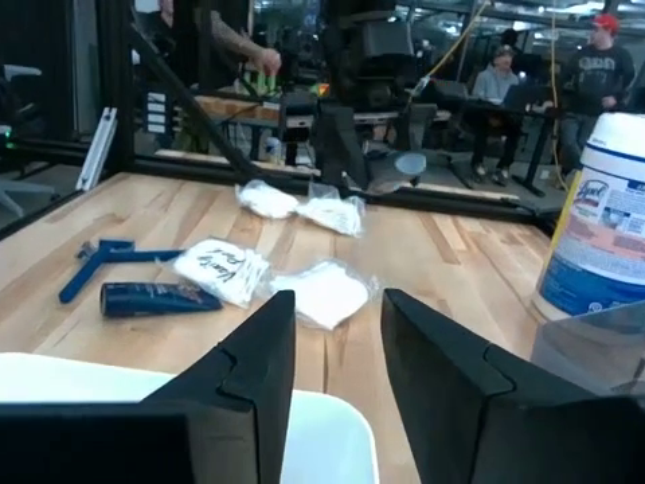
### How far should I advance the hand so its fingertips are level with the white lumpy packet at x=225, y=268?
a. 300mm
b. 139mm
a

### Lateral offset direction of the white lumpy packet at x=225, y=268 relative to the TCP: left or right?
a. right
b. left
b

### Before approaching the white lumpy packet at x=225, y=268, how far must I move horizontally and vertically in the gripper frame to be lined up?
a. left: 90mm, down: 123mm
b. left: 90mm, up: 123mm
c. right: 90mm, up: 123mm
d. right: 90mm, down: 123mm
a

